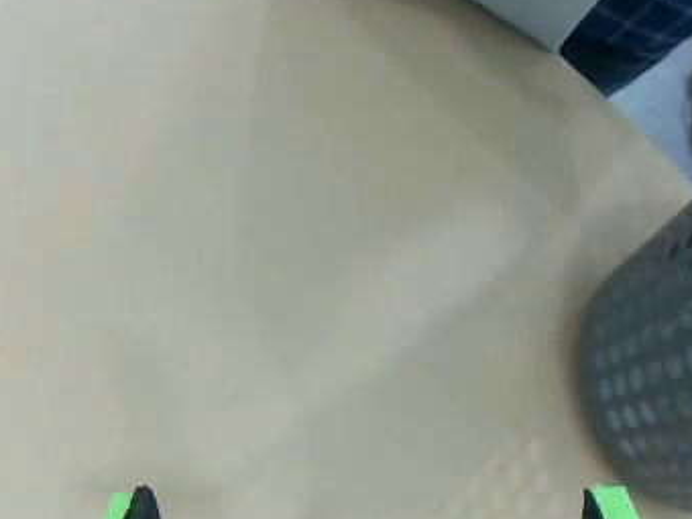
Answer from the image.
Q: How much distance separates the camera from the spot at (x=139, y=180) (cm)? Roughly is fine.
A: Roughly 45 cm from the viewpoint.
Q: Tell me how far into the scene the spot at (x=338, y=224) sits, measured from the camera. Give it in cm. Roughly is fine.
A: Roughly 48 cm from the viewpoint.
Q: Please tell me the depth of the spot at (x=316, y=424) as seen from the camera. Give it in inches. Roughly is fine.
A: Close to 17 in.
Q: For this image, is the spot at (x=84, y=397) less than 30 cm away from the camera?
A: no
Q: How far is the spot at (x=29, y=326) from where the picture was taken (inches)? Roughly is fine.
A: That's 16 in.
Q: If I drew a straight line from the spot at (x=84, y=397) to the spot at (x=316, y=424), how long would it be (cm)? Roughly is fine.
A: About 14 cm.
